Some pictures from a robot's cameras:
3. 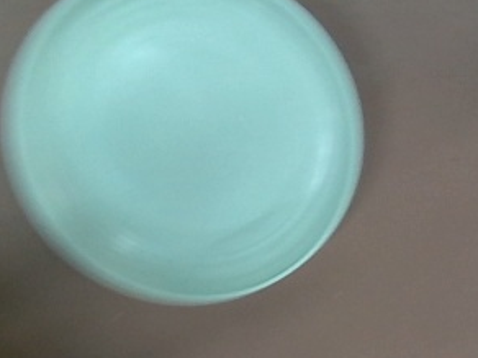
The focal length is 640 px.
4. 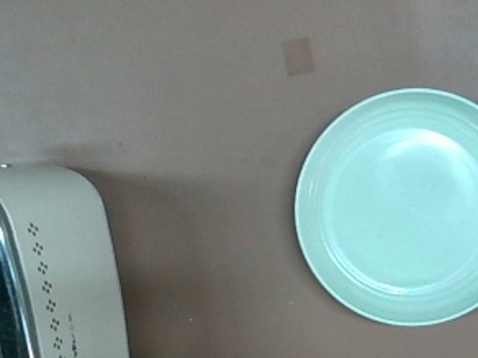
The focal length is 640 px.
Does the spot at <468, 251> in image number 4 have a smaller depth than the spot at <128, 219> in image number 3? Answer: no
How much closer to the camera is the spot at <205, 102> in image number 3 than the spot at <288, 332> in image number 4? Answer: 170 millimeters
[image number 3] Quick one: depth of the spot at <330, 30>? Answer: approx. 387 millimeters
